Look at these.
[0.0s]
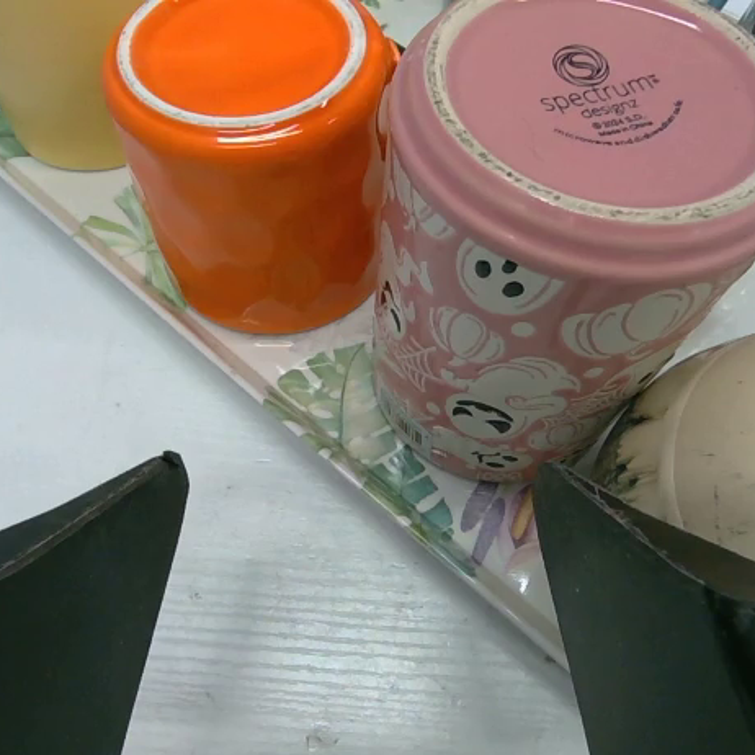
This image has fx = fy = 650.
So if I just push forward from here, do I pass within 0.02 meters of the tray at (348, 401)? No.
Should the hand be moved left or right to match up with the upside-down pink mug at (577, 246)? With respect to the fingers, the upside-down pink mug at (577, 246) is located on the right.
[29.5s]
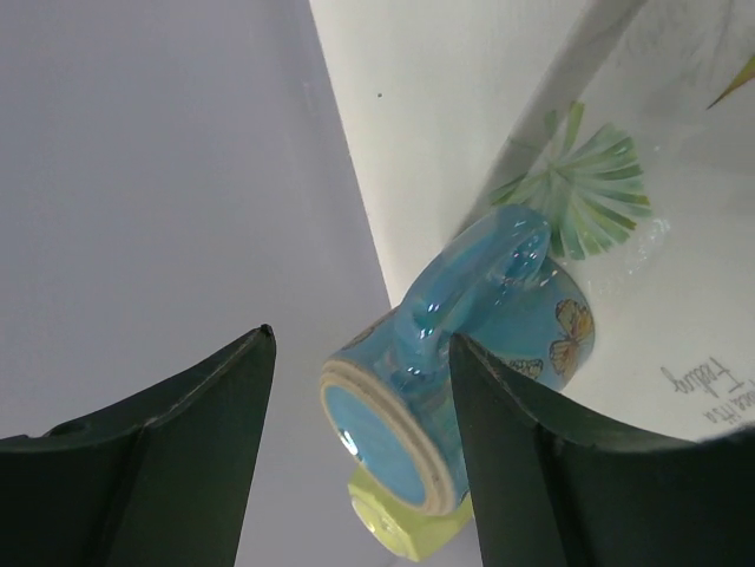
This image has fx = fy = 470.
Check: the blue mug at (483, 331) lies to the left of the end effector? No.
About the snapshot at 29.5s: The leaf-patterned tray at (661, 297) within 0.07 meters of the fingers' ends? No.
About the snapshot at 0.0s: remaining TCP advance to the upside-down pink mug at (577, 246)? The fingertips would draw level with the upside-down pink mug at (577, 246) after a forward move of 0.012 meters.
